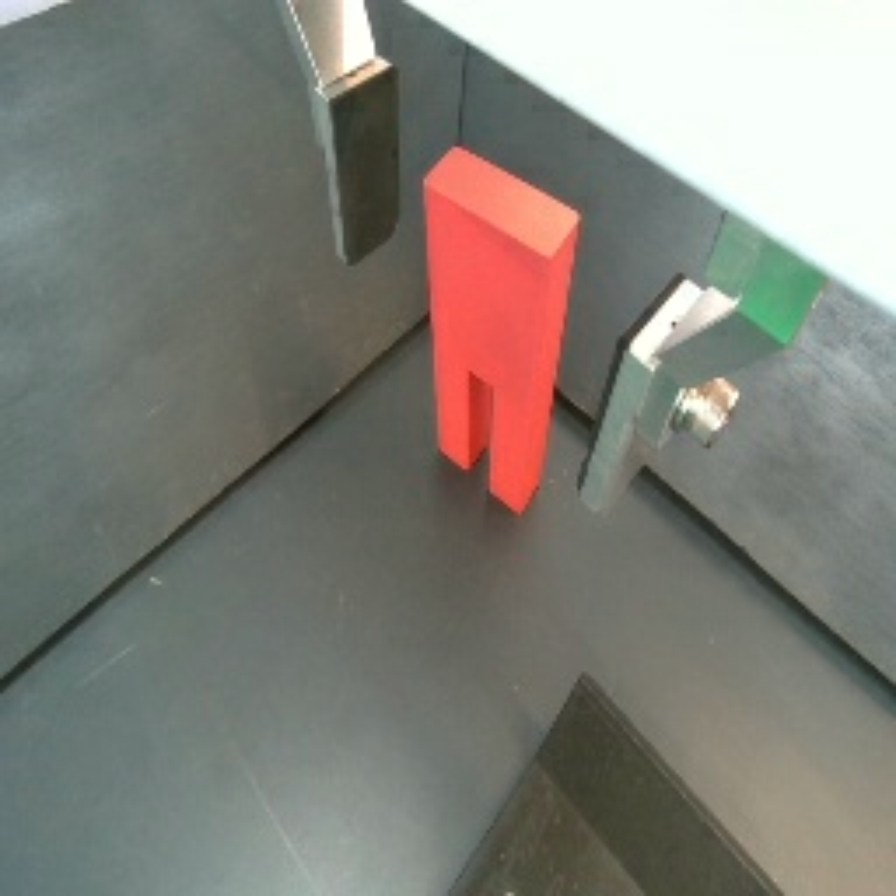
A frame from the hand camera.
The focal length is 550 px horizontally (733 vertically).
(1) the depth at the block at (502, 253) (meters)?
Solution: 0.227 meters.
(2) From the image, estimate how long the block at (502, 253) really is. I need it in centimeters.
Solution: 14.8 centimeters.
